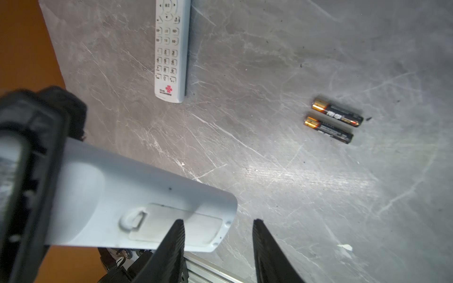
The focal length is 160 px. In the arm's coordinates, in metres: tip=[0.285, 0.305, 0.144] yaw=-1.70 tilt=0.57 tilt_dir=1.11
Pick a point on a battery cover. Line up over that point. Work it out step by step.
Battery cover: pixel (198, 228)
Where the gripper would land: (272, 153)
Gap right in the picture ≈ -0.020 m
Gap up in the picture ≈ -0.013 m
Picture right, in the arm's axes = (cos(yaw), sin(yaw)) = (cos(-1.70), sin(-1.70)) = (-0.129, -0.992)
Picture up, in the arm's axes = (-sin(yaw), cos(yaw)) = (0.992, -0.129)
Move = gap right · picture right + gap up · picture up = -0.020 · (-0.129, -0.992) + (-0.013) · (0.992, -0.129) = (-0.010, 0.022) m
New position = tip + move = (0.285, 0.305) + (-0.010, 0.022) = (0.275, 0.327) m
Distance to move = √((-0.010)² + 0.022²) = 0.024 m
Already lined up (within 0.02 m)? 0.024 ≥ 0.02, so no
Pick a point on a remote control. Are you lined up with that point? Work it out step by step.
Remote control: pixel (147, 191)
Where the gripper would land: (272, 153)
Gap right in the picture ≈ -0.034 m
Gap up in the picture ≈ 0.024 m, ignoring height (the point only appears below the landing spot because of the viewpoint)
Picture right, in the arm's axes = (cos(yaw), sin(yaw)) = (cos(-1.70), sin(-1.70)) = (-0.129, -0.992)
Picture up, in the arm's axes = (-sin(yaw), cos(yaw)) = (0.992, -0.129)
Move = gap right · picture right + gap up · picture up = -0.034 · (-0.129, -0.992) + 0.024 · (0.992, -0.129) = (0.028, 0.031) m
New position = tip + move = (0.285, 0.305) + (0.028, 0.031) = (0.313, 0.336) m
Distance to move = √(0.028² + 0.031²) = 0.042 m
Lined up (within 0.02 m)? 0.042 ≥ 0.02, so no
